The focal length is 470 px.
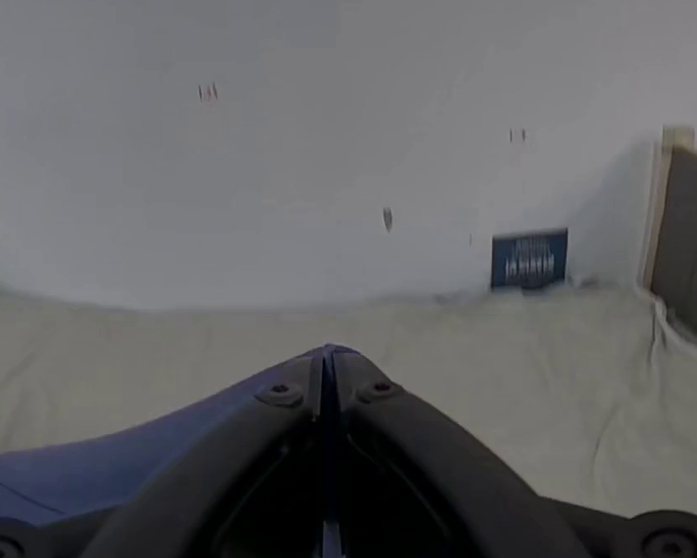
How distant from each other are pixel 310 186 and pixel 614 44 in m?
0.69

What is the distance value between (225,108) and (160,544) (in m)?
0.91

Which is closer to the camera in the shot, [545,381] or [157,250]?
[545,381]

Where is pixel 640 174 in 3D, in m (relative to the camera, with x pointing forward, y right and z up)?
(0.907, 0.651, 0.196)

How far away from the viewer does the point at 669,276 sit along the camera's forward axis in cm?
81.8

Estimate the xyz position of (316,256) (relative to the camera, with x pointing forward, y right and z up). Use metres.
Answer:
(1.009, -0.067, 0.048)

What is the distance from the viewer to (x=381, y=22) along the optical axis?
770mm

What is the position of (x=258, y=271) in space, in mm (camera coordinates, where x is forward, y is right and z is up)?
(1031, -196, 14)

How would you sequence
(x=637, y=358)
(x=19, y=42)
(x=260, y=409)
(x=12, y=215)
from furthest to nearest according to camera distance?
(x=12, y=215)
(x=19, y=42)
(x=637, y=358)
(x=260, y=409)

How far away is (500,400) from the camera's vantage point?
71.5 centimetres

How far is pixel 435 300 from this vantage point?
992 mm

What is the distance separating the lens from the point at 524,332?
2.779ft

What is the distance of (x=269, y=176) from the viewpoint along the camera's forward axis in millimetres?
925

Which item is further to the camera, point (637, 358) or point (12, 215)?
point (12, 215)

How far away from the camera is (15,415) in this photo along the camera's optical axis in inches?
27.75

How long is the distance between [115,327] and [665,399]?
41.38 inches

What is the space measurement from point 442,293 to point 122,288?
0.74 metres

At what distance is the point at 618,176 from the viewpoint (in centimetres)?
91.2

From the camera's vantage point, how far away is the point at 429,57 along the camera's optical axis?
801mm

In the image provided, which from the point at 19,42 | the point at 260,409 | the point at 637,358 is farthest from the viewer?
the point at 19,42

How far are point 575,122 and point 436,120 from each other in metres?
0.30

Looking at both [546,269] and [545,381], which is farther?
[546,269]

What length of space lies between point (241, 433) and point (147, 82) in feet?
3.07
